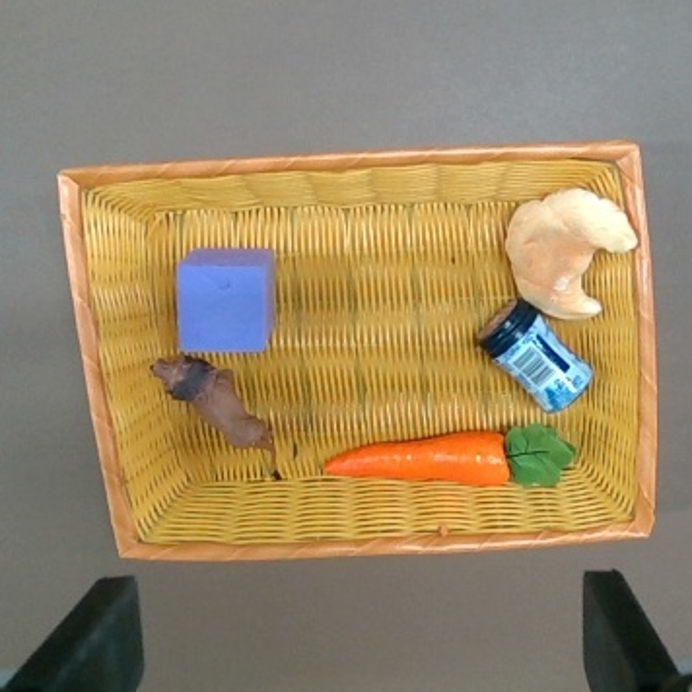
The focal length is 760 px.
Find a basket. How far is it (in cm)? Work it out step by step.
Position in the image: (385, 240)
Edges: (84, 369), (653, 339)
Span in the image = sqrt((653 - 84)^2 + (369 - 339)^2) = 570 px
Physical span ≈ 39.1 cm
Distance from the camera = focal length * physical span / span in the image = 760 * 39.1 / 570 = 52.1 cm
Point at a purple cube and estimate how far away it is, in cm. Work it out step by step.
Position in the image: (226, 286)
Edges: (177, 300), (273, 300)
Span in the image = 273 - 177 = 96 px
Physical span ≈ 6.5 cm
Distance from the camera = focal length * physical span / span in the image = 760 * 6.5 / 96 = 51.5 cm
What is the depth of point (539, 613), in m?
0.62
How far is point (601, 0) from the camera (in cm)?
54.6
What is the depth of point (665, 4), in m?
0.55
